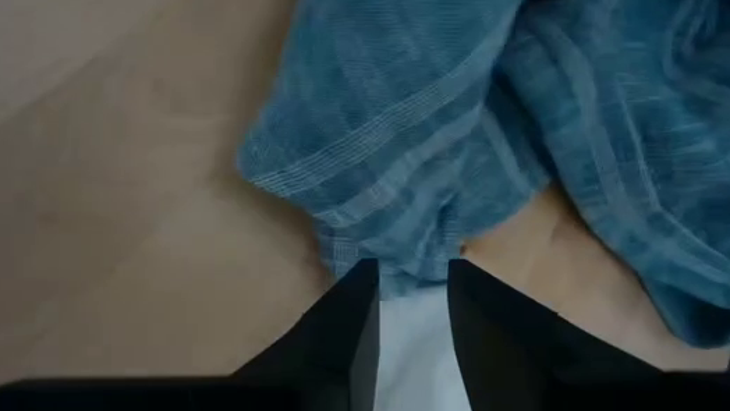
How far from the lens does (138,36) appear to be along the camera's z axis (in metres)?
0.127

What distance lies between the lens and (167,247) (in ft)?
0.427

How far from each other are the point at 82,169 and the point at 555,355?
12.0 cm

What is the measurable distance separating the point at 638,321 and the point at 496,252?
121 mm

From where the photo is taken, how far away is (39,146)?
11.5cm

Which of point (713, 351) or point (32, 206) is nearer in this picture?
point (32, 206)

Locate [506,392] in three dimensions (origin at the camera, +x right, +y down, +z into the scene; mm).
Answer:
(23, 30, 72)

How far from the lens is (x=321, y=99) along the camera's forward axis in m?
0.125

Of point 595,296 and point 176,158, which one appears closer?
point 176,158

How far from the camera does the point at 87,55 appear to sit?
4.75 inches

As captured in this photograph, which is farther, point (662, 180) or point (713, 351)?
point (713, 351)

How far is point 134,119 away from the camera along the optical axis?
0.414ft

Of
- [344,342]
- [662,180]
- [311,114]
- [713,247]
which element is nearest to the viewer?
[344,342]

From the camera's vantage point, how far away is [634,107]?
7.02 inches

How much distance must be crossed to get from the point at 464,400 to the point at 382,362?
0.141 ft

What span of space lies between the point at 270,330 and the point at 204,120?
0.225ft

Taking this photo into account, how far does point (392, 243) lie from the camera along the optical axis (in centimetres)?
14.7

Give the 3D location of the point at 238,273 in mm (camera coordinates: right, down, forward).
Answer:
(-39, 21, 140)

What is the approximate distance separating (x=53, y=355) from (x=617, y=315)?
25.0 centimetres

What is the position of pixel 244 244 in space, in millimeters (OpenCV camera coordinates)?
(-37, 12, 141)

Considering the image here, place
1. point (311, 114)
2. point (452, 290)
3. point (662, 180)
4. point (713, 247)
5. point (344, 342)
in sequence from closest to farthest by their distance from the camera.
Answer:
point (344, 342) → point (452, 290) → point (311, 114) → point (662, 180) → point (713, 247)

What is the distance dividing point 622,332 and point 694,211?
75 mm

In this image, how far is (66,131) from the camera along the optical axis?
11.8 centimetres
